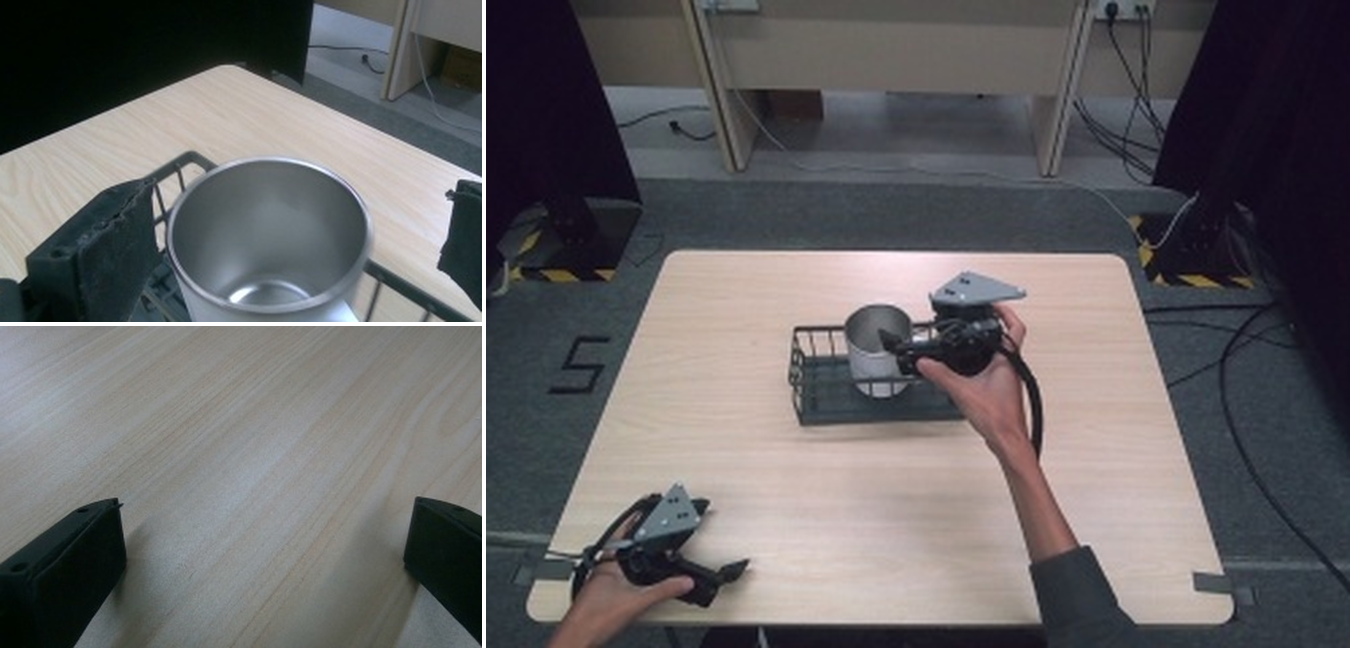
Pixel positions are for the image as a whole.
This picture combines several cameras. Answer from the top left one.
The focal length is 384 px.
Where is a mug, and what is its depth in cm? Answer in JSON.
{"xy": [271, 252], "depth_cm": 22.5}
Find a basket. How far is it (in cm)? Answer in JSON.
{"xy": [430, 301], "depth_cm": 18.3}
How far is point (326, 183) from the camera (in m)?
0.186
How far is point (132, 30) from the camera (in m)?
0.939
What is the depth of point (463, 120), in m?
1.690
